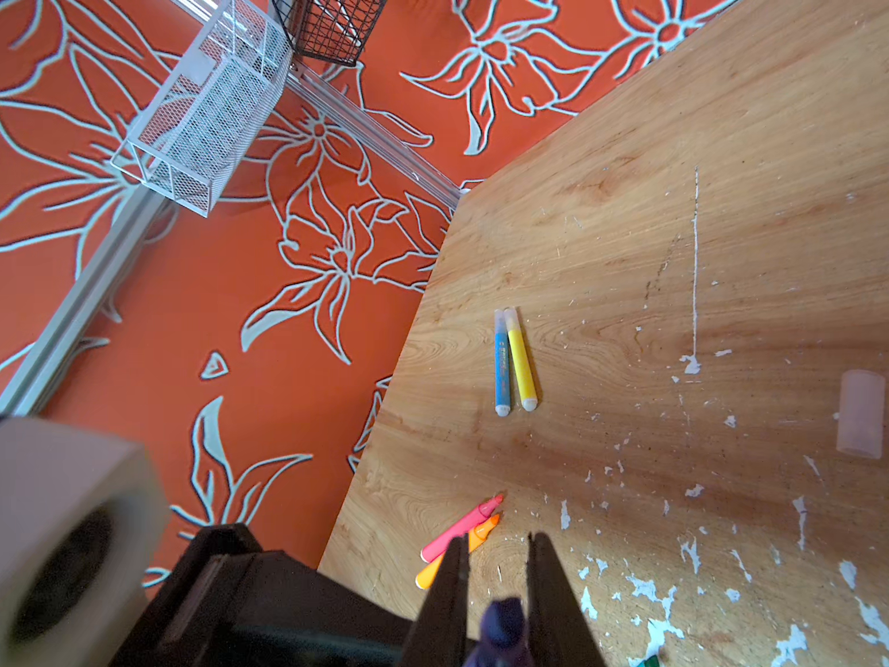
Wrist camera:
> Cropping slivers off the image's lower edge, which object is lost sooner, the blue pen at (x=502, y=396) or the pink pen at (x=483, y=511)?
the pink pen
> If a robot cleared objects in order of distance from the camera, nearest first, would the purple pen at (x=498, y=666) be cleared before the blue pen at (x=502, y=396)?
yes
